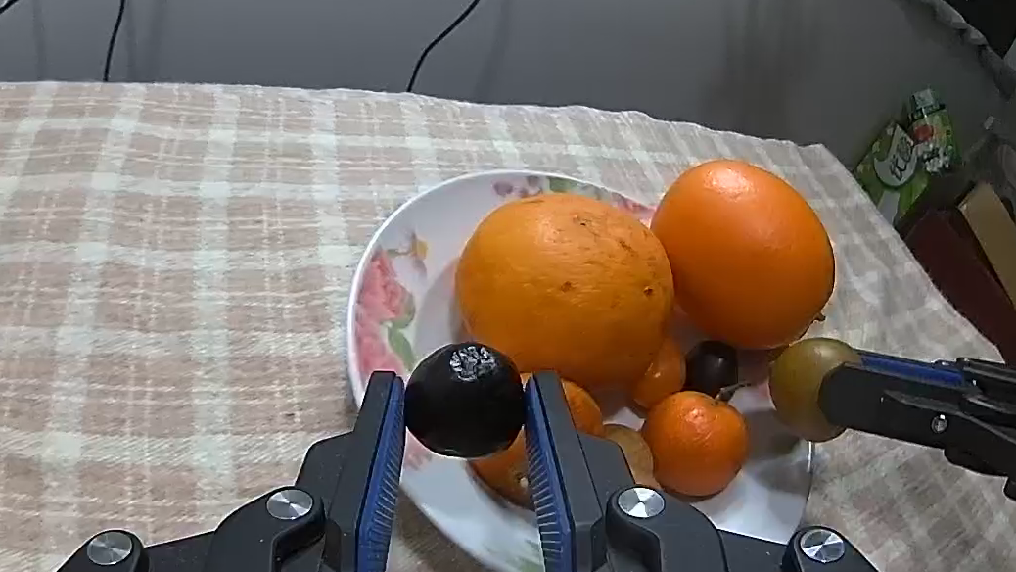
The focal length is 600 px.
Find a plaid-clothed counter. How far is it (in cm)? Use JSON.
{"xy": [36, 251], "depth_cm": 18.8}
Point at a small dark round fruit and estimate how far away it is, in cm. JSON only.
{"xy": [464, 403], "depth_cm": 11.7}
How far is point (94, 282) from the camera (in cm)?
19.0
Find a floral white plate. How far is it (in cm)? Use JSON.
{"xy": [379, 261], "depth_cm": 19.8}
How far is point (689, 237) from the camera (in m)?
0.205
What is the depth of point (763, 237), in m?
0.191
